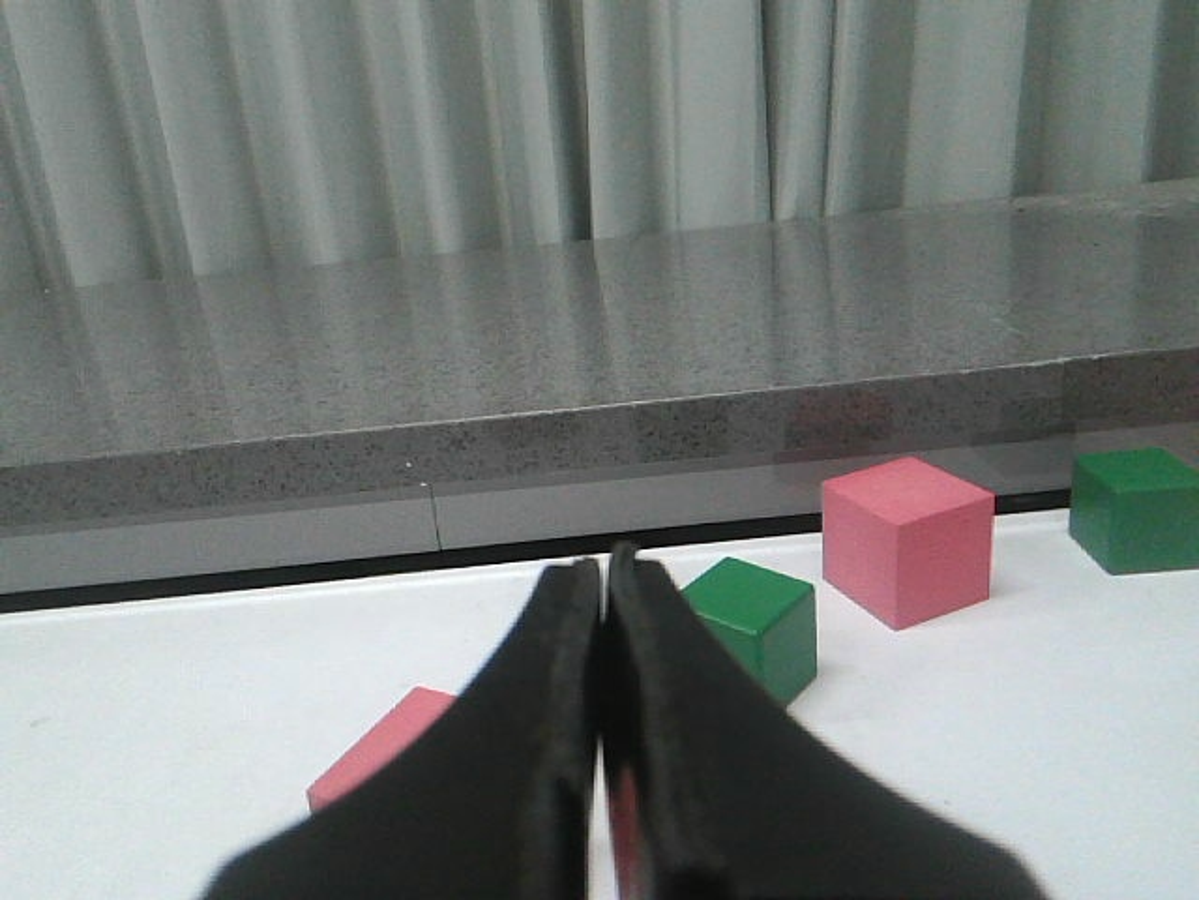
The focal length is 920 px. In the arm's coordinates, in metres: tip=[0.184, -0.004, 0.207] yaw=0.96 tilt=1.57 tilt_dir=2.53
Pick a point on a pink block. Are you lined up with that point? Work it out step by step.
Pink block: pixel (909, 525)
Going straight down, the gripper lands: below the picture
Error right in the picture ~ 0.136 m
Error up in the picture ~ 0.293 m
Picture right, in the arm's axes = (cos(yaw), sin(yaw)) = (cos(0.96), sin(0.96)) = (0.574, 0.819)
Picture up, in the arm's axes = (-sin(yaw), cos(yaw)) = (-0.819, 0.574)
Move = error right * picture right + error up * picture up = 0.136 * (0.574, 0.819) + 0.293 * (-0.819, 0.574) = (-0.162, 0.280) m
New position = tip + move = (0.184, -0.004) + (-0.162, 0.280) = (0.022, 0.276) m
Distance to move = sqrt((-0.162)**2 + 0.280**2) = 0.323 m
Lined up (within 0.02 m)? 0.323 >= 0.02, so no
